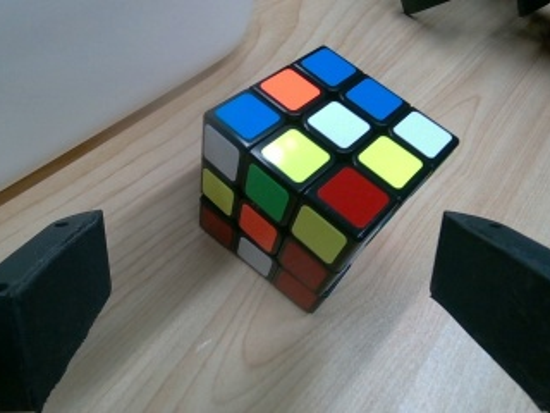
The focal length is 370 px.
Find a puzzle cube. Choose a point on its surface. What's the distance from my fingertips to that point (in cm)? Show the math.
Where the fingertips would meet: at (264, 231), depth ≈ 11.4 cm
Puzzle cube: at (322, 150), depth ≈ 10.2 cm
Forward = object depth - fingertip depth = 10.2 - 11.4 = -1.2 cm
Right of the fingertips ≈ 1.5 cm
Down from the fingertips ≈ -2.3 cm
Straight-line distance = √(forward² + right² + down²) = √((-1.2)² + 1.5² + (-2.3)²) = 3.0 cm
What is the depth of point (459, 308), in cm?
8.2
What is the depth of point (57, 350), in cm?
7.1
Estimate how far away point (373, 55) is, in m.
0.228
